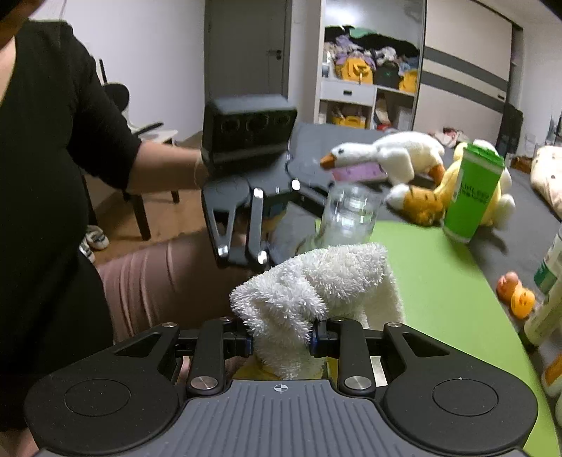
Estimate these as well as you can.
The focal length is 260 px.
### Measure how much further back the spot @ column 386, row 155 is relative to the white fluffy cloth @ column 316, row 281. No need to be exact. Answer in a sentence.
The spot @ column 386, row 155 sits deeper in the scene than the white fluffy cloth @ column 316, row 281, by 43 cm.

### Find the depth of the surface at column 105, row 140. No need to be exact. Answer in a sentence.
From the lens, the surface at column 105, row 140 is about 29 cm away.

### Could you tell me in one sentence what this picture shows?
Black gripper jaws hold a white fluffy cloth over a table with a green mat, a glass, a green cup and plush toys, while a person in dark clothing is at the left with another black gripper device nearby.

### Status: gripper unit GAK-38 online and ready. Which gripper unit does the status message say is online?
The gripper unit online is GAK-38.

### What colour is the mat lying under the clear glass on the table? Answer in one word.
Green

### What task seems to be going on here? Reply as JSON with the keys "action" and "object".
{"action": "gripping or moving", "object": "white fluffy cloth"}

